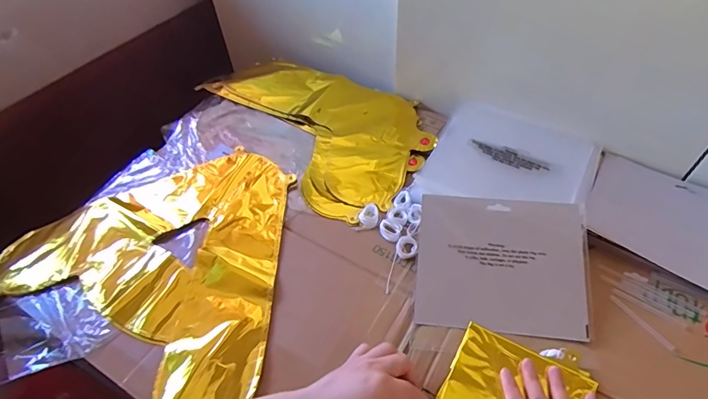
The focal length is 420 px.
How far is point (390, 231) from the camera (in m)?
0.547
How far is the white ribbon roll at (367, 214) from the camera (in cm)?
56.4
